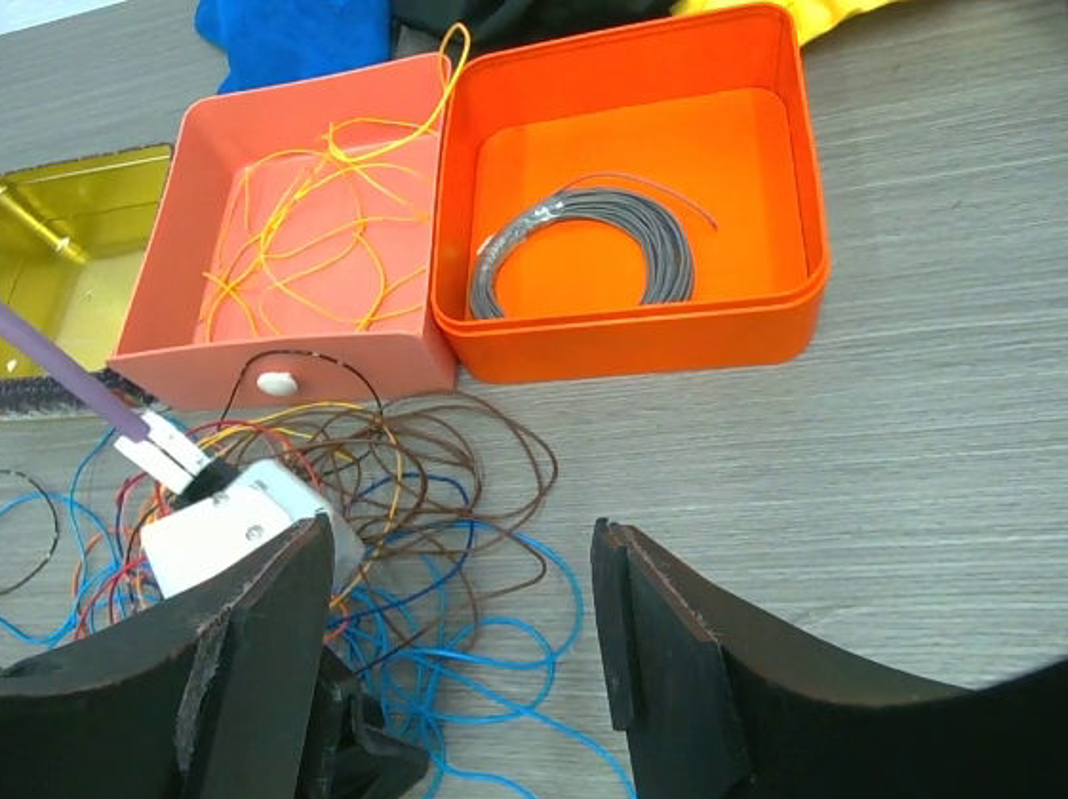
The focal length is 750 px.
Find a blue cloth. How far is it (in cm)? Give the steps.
Position in the image: (276, 42)
Edge pixels: (219, 46), (389, 46)
Apparent size = 389 − 219 = 170 px
Physical size ≈ 12.3 cm
Depth = focal length × physical size / apparent size = 750 × 12.3 / 170 = 54.3 cm
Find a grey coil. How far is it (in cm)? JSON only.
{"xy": [629, 210], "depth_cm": 41.6}
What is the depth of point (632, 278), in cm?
40.6
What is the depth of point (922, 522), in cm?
32.2
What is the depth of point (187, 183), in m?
0.472
